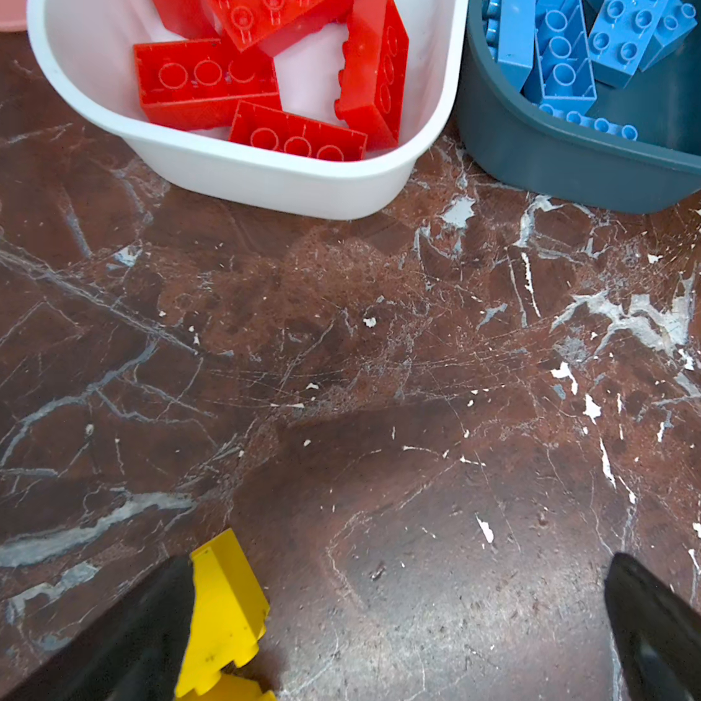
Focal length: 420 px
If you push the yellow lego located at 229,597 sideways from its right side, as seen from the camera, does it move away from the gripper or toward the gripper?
Away from the gripper

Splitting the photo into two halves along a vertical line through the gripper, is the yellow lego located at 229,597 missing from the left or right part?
Right

